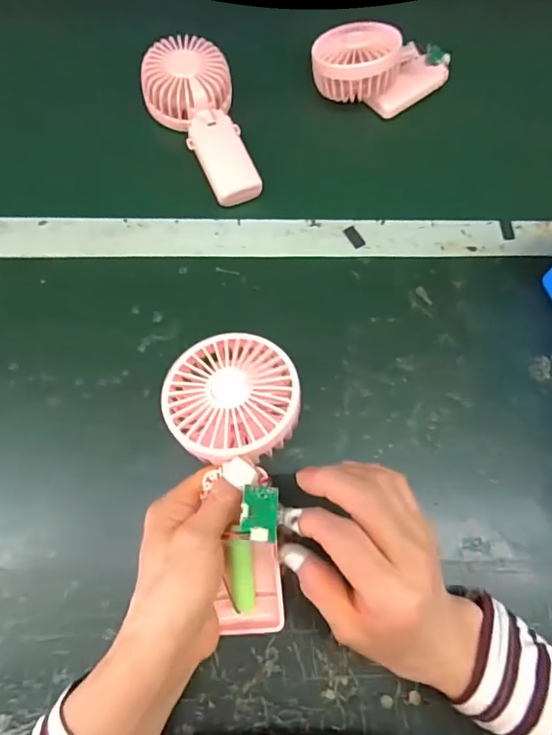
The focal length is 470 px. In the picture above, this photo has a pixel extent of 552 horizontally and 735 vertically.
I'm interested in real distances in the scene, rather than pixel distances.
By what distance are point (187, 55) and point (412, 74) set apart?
23.1 centimetres

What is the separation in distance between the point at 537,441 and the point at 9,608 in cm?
40.8

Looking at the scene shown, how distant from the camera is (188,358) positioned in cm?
32.4

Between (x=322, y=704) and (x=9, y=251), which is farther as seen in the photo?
(x=9, y=251)

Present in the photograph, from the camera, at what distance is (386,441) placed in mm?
376

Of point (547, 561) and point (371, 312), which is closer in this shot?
point (547, 561)

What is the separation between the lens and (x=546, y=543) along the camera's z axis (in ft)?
1.164

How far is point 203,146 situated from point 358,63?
0.171 meters

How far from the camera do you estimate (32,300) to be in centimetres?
40.1

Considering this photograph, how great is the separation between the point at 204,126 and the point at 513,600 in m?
0.481

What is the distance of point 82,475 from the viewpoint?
0.358 m

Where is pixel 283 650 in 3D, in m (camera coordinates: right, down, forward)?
(0.005, 0.193, 0.323)

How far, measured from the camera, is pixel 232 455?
28.9 centimetres

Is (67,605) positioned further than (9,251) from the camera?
No

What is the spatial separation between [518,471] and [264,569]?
21.5 centimetres

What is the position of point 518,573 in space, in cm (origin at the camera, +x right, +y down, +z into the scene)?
(17.7, 15.0, 34.6)

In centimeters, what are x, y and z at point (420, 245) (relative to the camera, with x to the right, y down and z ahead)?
(13.3, -11.3, 43.8)

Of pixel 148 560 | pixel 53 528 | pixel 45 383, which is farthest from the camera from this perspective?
pixel 45 383

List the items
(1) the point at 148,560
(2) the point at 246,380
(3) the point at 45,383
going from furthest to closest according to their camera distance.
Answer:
(3) the point at 45,383 → (2) the point at 246,380 → (1) the point at 148,560

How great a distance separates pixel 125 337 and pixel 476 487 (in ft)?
1.002

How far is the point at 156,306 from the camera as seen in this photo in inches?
15.90

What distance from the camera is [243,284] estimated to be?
1.366 ft

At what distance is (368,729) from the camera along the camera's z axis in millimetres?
310
